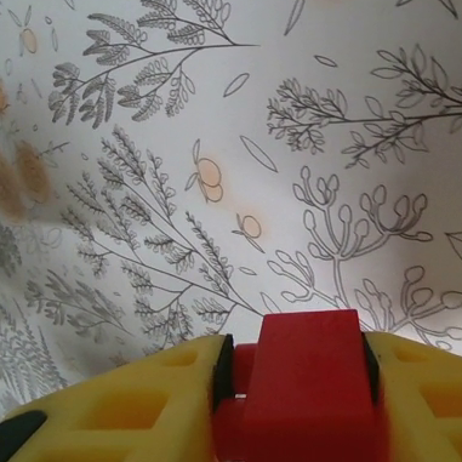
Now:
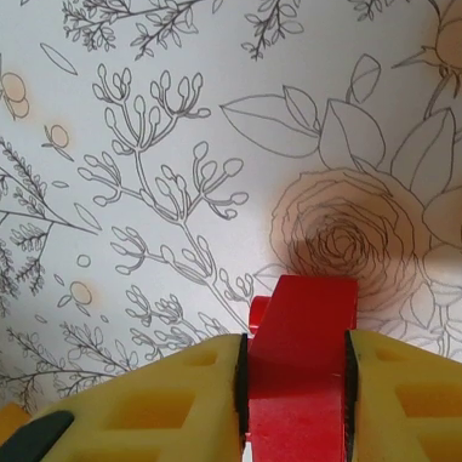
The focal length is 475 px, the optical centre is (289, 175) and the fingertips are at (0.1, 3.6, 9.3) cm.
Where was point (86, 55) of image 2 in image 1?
[289, 154]
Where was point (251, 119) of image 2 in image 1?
out of view
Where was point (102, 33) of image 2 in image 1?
[310, 135]
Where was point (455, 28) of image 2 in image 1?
out of view
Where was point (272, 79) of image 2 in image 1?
out of view
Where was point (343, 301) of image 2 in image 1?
out of view
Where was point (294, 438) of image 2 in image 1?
out of view
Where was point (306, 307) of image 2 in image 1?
out of view
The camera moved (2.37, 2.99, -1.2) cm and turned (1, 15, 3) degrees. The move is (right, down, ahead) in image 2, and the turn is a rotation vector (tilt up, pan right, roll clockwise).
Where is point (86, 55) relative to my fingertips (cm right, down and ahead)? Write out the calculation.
In image 1: (289, 154)
Lens distortion: small
With the camera's turn undone = (289, 154) rotated by (-1, -15, -3) degrees = (161, 165)
Parallax in y = 165 - 55 = 110 px
Pixels from centre = 165 - 175 = -10 px
Depth = (focal length * move down - pixels from centre * move ahead) / parallax = (475 * 2.99 - (-10) * (-1.2)) / 110 = (1420.25 - 12) / 110 = 1408.25 / 110 = 12.8 cm
Right of the camera = (x - centre x) * depth / focal length = (86 - 289) * 12.8 / 475 = -5.5 cm
Down from the camera = (y - centre y) * depth / focal length = (55 - 175) * 12.8 / 475 = -3.2 cm
From the fingertips = (right, down, depth) - fingertips = (-5.5, -3.2, 12.8) - (0.1, 3.6, 9.3) = (-5.6, -6.8, 3.5) cm
Would closing now pinch that exact spot? no
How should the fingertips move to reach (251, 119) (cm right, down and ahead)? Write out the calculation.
In image 1: out of view, so can't triangulate
Depth ~ 11.4 cm
Right of the camera = (x - centre x) * depth / focal length = (251 - 289) * 11.4 / 475 = -0.9 cm
Down from the camera = (y - centre y) * depth / focal length = (119 - 175) * 11.4 / 475 = -1.3 cm
From the fingertips = (right, down, depth) - fingertips = (-0.9, -1.3, 11.4) - (0.1, 3.6, 9.3) = (-1.0, -4.9, 2.1) cm
Would closing now pinch that exact spot? no
